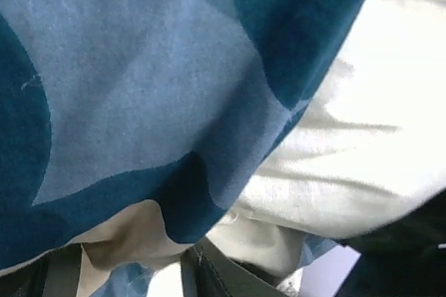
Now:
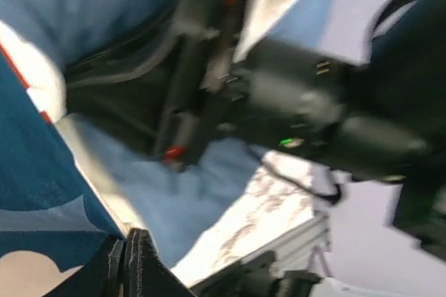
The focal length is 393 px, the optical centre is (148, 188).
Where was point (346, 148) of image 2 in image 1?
moved
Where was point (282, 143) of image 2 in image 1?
moved
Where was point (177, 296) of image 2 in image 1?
on the gripper
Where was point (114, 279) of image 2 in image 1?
on the gripper
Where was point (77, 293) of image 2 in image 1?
on the gripper
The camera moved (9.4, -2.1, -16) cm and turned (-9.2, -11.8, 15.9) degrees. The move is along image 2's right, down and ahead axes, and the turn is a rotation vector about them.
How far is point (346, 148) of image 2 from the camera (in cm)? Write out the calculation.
Match in image 1: it moved, so can't triangulate
Depth ≈ 19.3 cm
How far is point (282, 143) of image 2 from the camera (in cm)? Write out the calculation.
Match in image 1: it moved, so can't triangulate
Depth ≈ 20.1 cm
